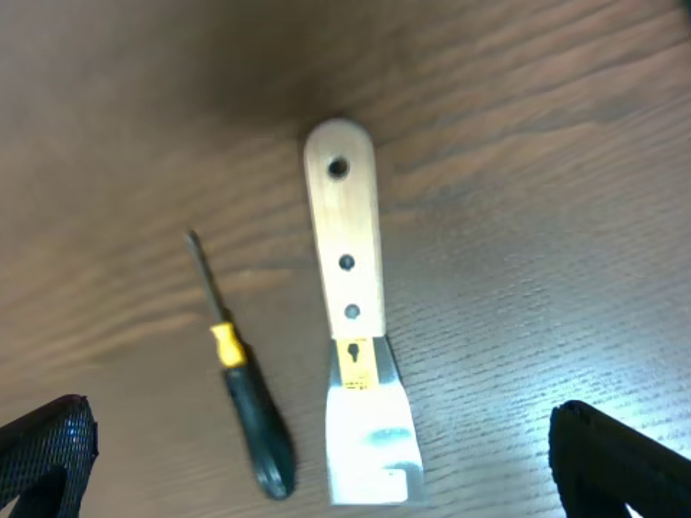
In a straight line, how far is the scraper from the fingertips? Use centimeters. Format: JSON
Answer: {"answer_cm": 16.8}
